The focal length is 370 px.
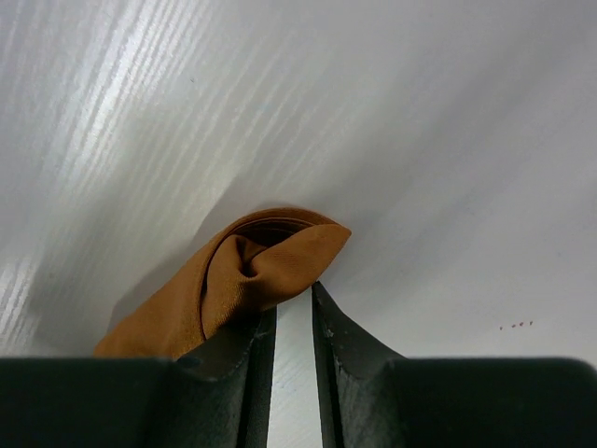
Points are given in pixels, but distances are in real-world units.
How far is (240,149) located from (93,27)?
0.181ft

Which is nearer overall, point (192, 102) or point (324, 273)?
point (192, 102)

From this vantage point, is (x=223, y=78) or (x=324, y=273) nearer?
(x=223, y=78)

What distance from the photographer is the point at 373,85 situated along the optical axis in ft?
0.37

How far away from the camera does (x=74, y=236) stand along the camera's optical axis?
0.14 m

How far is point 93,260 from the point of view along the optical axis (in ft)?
0.49

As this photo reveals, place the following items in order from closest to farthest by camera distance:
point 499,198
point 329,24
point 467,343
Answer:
point 329,24
point 499,198
point 467,343

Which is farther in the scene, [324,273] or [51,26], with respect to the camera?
[324,273]

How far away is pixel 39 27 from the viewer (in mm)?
108

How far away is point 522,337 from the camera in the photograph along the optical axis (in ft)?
0.53

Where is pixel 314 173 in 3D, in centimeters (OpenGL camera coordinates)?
(0.6, 1.8, -12.7)

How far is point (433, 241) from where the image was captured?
0.14 meters

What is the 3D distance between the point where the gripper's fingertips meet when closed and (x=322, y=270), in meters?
0.02

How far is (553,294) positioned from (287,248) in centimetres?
11.4

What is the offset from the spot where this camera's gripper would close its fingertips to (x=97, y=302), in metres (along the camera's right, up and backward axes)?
(-0.087, -0.014, -0.013)

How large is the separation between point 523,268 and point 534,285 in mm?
11

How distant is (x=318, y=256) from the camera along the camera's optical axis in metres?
0.13

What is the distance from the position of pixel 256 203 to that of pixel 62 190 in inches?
2.86

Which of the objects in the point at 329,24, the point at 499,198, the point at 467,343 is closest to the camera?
the point at 329,24

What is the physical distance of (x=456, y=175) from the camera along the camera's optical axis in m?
0.12

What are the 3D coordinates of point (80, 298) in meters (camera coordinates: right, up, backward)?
(-0.096, -0.033, -0.161)

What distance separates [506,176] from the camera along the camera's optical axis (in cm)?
12.5

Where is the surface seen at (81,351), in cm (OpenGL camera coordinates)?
(-2.0, -1.2, -3.4)

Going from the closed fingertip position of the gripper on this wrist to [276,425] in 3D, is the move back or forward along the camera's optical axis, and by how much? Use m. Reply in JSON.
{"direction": "forward", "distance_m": 0.054}

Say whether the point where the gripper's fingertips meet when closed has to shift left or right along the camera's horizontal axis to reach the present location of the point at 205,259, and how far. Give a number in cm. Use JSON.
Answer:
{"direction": "left", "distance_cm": 3.0}

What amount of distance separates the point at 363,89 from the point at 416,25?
0.073ft
